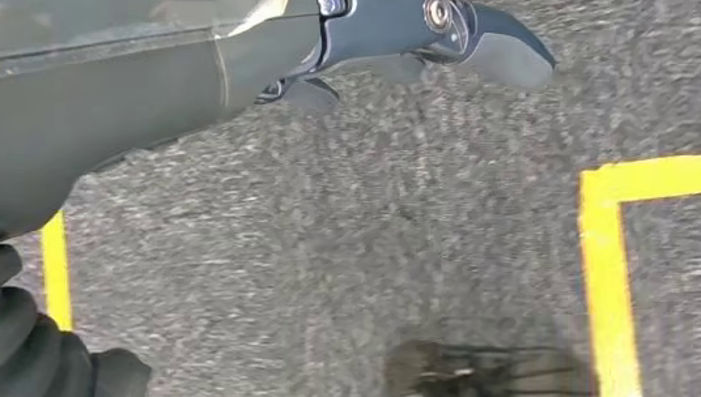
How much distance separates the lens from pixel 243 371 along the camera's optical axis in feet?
1.144

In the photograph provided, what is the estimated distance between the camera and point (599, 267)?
0.281 m

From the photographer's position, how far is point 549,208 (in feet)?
0.952

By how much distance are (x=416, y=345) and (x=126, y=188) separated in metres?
0.210

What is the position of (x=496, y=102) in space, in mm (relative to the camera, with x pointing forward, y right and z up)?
(301, 79, 52)

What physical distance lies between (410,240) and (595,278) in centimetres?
10.1

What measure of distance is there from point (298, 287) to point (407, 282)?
0.216 ft

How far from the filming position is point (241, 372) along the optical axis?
0.349m

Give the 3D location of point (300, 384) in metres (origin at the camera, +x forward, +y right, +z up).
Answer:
(0.336, -0.029, -0.110)

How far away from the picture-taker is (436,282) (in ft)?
1.016

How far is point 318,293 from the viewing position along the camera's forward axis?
0.333 meters

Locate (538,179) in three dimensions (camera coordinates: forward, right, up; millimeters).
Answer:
(292, 100, 10)

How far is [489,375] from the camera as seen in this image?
299 millimetres

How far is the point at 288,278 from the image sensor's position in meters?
0.340

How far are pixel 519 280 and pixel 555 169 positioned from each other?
0.062 meters

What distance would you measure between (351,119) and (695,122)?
0.596 ft

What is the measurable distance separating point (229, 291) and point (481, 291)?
0.502 feet

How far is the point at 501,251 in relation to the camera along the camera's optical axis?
298 mm
